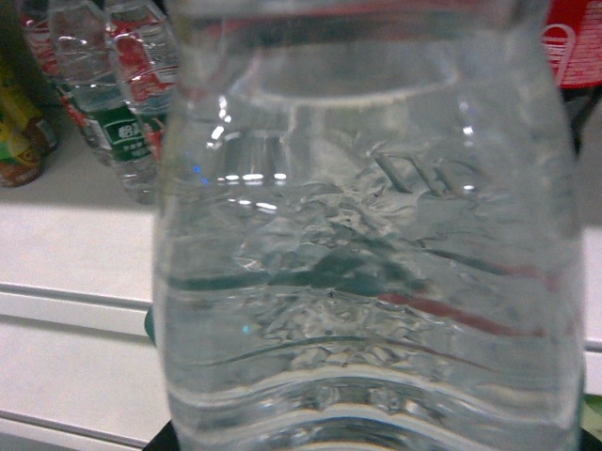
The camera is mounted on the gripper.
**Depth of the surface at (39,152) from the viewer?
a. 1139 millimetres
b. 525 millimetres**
b

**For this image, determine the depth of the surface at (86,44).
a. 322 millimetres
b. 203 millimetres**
a

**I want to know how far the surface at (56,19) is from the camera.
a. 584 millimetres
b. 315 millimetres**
b

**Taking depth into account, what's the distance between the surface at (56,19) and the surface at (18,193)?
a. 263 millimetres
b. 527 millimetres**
a

